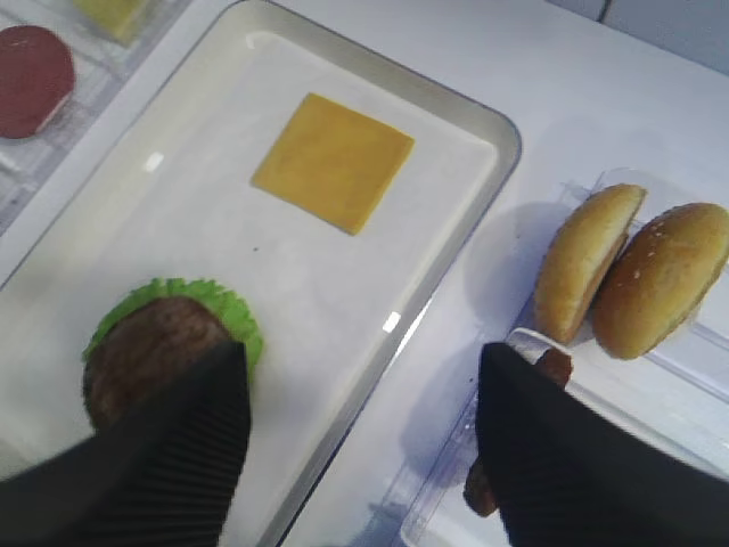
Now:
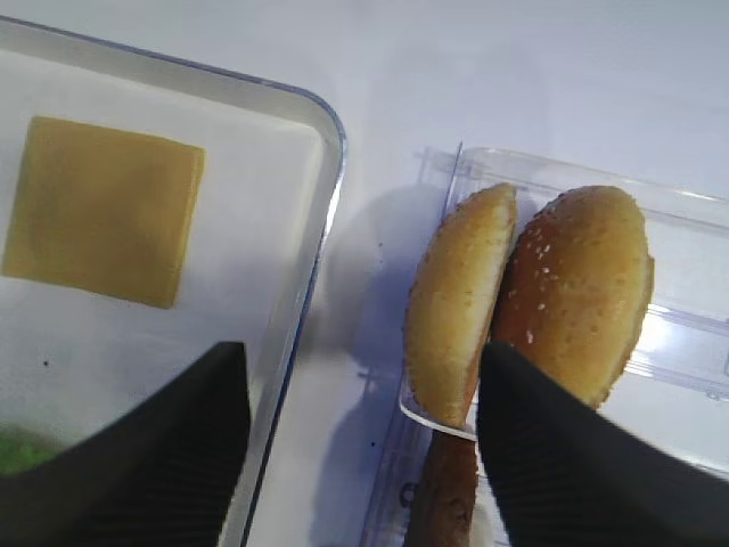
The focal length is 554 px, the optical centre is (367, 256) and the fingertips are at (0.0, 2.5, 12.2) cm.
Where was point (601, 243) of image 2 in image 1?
[703, 219]
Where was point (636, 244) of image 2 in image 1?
[725, 225]
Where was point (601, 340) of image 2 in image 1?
[691, 275]
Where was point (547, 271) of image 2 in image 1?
[659, 234]
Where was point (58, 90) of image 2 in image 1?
[330, 82]
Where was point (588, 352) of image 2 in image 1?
[680, 281]
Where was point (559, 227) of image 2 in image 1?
[672, 214]
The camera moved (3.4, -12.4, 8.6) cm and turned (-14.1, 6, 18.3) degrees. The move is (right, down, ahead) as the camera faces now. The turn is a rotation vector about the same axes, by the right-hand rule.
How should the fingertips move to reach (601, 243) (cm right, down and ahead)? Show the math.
Same point in image 1: (703, 219)
Lens distortion: small
Without the rotation = (703, 219) rotated by (14.1, -6, -18.3) degrees = (599, -14)
Shift in y = -14 - 243 = -257 px
Pixels from centre = -14 - 256 = -270 px
Depth = (focal length * move down - pixels from centre * move ahead) / shift = (554 * (-12.4) - (-270) * 8.6) / (-257) = (-6869.6 - (-2322)) / (-257) = -4547.6 / (-257) = 17.7 cm
Right of the camera = (x - centre x) * depth / focal length = (601 - 367) * 17.7 / 554 = 7.5 cm
Down from the camera = (y - centre y) * depth / focal length = (243 - 256) * 17.7 / 554 = -0.4 cm
Offset = (right, down, depth) - fingertips = (7.5, -0.4, 17.7) - (0.0, 2.5, 12.2) = (7.5, -2.9, 5.5) cm
Between the fingers? no
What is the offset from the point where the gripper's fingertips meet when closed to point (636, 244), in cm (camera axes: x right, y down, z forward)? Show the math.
Same point in image 1: (725, 225)
Lens distortion: small
Without the rotation = (725, 225) rotated by (14.1, -6, -18.3) degrees = (620, -14)
Shift in y = -14 - 244 = -258 px
Pixels from centre = -14 - 256 = -270 px
Depth = (focal length * move down - pixels from centre * move ahead) / shift = (554 * (-12.4) - (-270) * 8.6) / (-258) = (-6869.6 - (-2322)) / (-258) = -4547.6 / (-258) = 17.6 cm
Right of the camera = (x - centre x) * depth / focal length = (636 - 367) * 17.6 / 554 = 8.5 cm
Down from the camera = (y - centre y) * depth / focal length = (244 - 256) * 17.6 / 554 = -0.4 cm
Offset = (right, down, depth) - fingertips = (8.5, -0.4, 17.6) - (0.0, 2.5, 12.2) = (8.5, -2.9, 5.4) cm
Between the fingers? no
